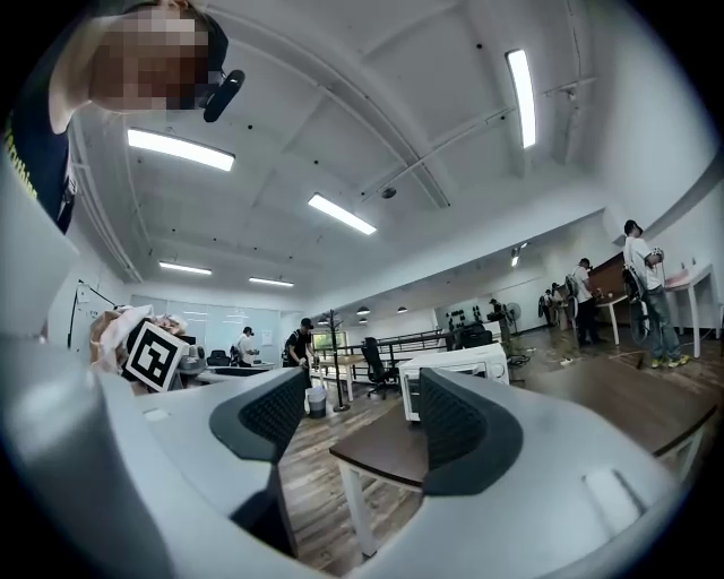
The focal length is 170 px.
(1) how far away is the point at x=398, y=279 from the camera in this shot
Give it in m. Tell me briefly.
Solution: The camera is 3.67 metres from the point at x=398, y=279.
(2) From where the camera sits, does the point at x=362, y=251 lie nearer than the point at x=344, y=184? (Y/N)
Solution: N.
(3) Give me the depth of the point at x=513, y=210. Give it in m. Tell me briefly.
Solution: Around 2.18 metres.
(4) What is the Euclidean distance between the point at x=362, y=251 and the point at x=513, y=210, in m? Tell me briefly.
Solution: The distance is about 3.47 metres.
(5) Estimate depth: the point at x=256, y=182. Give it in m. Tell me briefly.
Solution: 2.29 metres, roughly.
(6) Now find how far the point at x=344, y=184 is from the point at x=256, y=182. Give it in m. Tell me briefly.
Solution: roughly 1.49 metres
